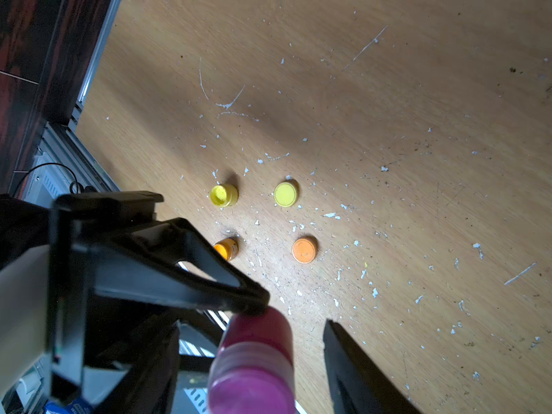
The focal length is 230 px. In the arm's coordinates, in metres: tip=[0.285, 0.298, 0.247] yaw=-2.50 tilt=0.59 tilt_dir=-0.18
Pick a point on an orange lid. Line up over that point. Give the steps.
Orange lid: at (305, 250)
Where the gripper would land: (247, 337)
Error right in the picture ≈ -0.018 m (measured parallel to the ground, though from here the point appears right of the landing spot)
Error up in the picture ≈ -0.016 m (measured parallel to the ground, though from here the point appears above the landing spot)
Picture right, in the arm's axes = (cos(yaw), sin(yaw)) = (cos(-2.50), sin(-2.50)) = (-0.801, -0.598)
Picture up, in the arm's axes = (-sin(yaw), cos(yaw)) = (0.598, -0.801)
Move = error right × picture right + error up × picture up = -0.018 × (-0.801, -0.598) + (-0.016) × (0.598, -0.801) = (0.005, 0.024) m
Goal = tip + move = (0.285, 0.298) + (0.005, 0.024) = (0.290, 0.322) m
Length of the move = √(0.005² + 0.024²) = 0.025 m
Lined up before the move (within 0.02 m)? 0.025 ≥ 0.02, so no
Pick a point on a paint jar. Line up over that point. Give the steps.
Paint jar: at (252, 371)
Where the gripper would land: (247, 337)
Error right in the picture ≈ 0.007 m
Error up in the picture ≈ -0.004 m
Picture right, in the arm's axes = (cos(yaw), sin(yaw)) = (cos(-2.50), sin(-2.50)) = (-0.801, -0.598)
Picture up, in the arm's axes = (-sin(yaw), cos(yaw)) = (0.598, -0.801)
Move = error right × picture right + error up × picture up = 0.007 × (-0.801, -0.598) + (-0.004) × (0.598, -0.801) = (-0.008, -0.001) m
Goal = tip + move = (0.285, 0.298) + (-0.008, -0.001) = (0.277, 0.297) m
Length of the move = √((-0.008)² + (-0.001)²) = 0.008 m
Lined up before the move (within 0.02 m)? 0.008 < 0.02, so yes
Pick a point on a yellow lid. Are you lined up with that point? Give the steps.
Yellow lid: at (286, 190)
Where the gripper would land: (247, 337)
Error right in the picture ≈ -0.044 m (measured parallel to the ground, though from here the point appears right of the landing spot)
Error up in the picture ≈ 0.060 m
Picture right, in the arm's axes = (cos(yaw), sin(yaw)) = (cos(-2.50), sin(-2.50)) = (-0.801, -0.598)
Picture up, in the arm's axes = (-sin(yaw), cos(yaw)) = (0.598, -0.801)
Move = error right × picture right + error up × picture up = -0.044 × (-0.801, -0.598) + 0.060 × (0.598, -0.801) = (0.071, -0.022) m
Goal = tip + move = (0.285, 0.298) + (0.071, -0.022) = (0.356, 0.276) m
Length of the move = √(0.071² + (-0.022)²) = 0.074 m
Lined up (within 0.02 m)? 0.074 ≥ 0.02, so no
